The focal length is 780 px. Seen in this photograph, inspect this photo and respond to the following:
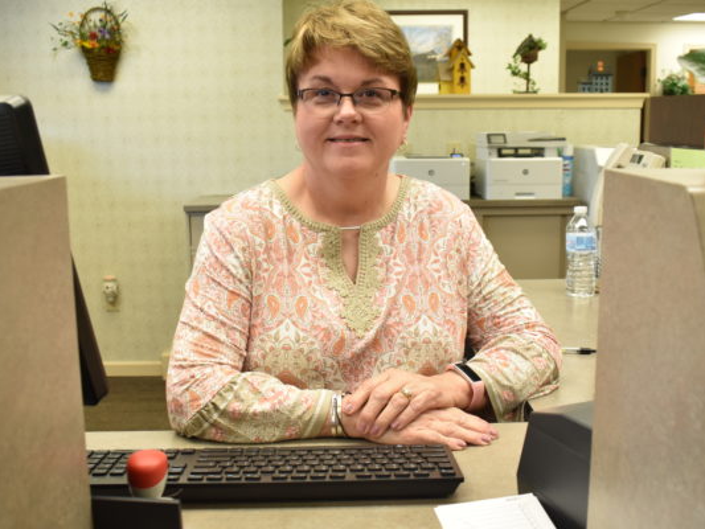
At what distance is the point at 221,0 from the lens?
4006mm

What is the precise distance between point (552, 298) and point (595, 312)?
9.0 inches

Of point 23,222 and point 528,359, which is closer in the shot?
point 23,222

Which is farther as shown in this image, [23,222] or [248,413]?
[248,413]

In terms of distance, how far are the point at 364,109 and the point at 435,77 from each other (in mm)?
3570

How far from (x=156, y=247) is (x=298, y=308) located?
117 inches

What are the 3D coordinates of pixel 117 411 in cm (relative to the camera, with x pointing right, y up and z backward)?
(-111, -70, -369)

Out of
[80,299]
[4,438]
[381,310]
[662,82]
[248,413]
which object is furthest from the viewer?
[662,82]

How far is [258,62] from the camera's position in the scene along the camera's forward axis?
13.3ft

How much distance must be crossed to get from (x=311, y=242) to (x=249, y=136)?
279 cm

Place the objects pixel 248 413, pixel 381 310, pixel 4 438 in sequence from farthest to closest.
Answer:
1. pixel 381 310
2. pixel 248 413
3. pixel 4 438

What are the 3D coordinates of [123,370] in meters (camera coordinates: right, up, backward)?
(-1.26, -0.59, -4.31)

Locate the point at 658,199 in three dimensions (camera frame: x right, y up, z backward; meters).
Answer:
(0.22, 0.05, -0.56)

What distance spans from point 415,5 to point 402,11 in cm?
9

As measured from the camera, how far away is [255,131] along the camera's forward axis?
13.6ft

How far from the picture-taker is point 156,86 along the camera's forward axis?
4065 millimetres

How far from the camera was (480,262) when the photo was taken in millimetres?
1544

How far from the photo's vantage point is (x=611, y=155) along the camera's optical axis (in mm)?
3111

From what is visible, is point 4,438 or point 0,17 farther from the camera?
point 0,17

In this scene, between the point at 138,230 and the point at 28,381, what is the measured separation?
3736 millimetres

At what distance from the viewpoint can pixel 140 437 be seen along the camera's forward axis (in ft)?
3.98

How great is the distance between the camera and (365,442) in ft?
3.99

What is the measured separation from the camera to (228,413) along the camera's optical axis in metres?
1.21
